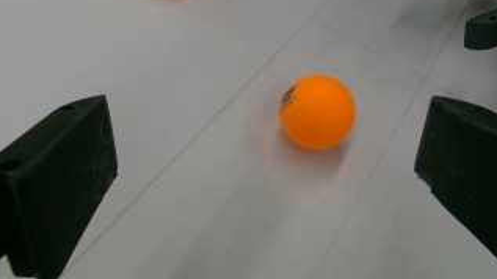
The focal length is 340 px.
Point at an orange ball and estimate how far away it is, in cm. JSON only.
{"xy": [317, 112], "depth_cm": 16.8}
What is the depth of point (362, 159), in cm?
19.7
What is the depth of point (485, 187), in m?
0.07
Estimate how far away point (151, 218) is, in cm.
16.7
